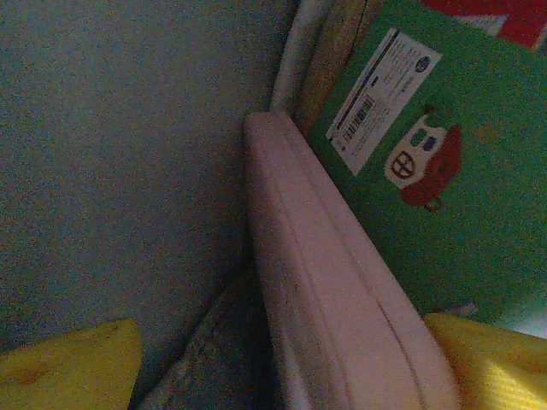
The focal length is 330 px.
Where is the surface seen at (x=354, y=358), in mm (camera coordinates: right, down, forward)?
(17, 34, 73)

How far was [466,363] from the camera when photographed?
7.2 centimetres

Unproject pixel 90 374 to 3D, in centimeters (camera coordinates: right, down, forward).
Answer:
(-3.9, 3.6, 6.9)

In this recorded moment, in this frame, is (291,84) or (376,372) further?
(291,84)

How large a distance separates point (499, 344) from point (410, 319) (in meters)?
0.018

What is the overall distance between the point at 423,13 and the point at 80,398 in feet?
0.491

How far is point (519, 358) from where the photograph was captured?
70 mm

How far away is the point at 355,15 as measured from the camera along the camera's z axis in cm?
15.2

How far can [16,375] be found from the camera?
68mm

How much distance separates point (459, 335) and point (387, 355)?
0.060 feet

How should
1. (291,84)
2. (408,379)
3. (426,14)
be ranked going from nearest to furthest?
(408,379), (426,14), (291,84)

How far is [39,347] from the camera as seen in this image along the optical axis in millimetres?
73

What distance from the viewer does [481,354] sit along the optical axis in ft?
0.222

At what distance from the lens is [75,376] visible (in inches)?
2.54

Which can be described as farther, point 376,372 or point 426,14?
point 426,14

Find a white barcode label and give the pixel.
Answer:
[376,104]

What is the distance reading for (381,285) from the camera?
0.290ft
